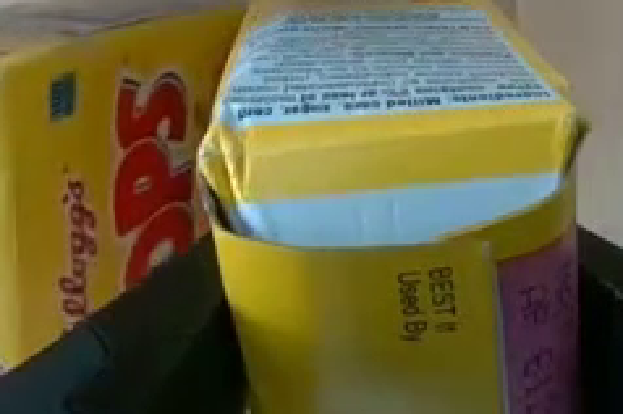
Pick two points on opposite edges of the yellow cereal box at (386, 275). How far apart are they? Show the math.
Real size ≈ 3.4 cm
Edges: (225, 278), (576, 272)
Size in the image = √((576 − 225)² + (278 − 272)²) = 351 px
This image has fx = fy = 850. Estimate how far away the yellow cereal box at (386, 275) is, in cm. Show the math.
Depth = focal length × real size ÷ size in the image = 850 × 3.4 ÷ 351 = 8.2 cm
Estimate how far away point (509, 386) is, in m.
0.079
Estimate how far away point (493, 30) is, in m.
0.108
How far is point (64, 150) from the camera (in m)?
0.120
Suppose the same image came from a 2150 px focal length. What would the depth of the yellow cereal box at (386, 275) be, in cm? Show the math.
Depth = focal length × real size ÷ size in the image = 2150 × 3.4 ÷ 351 = 20.8 cm
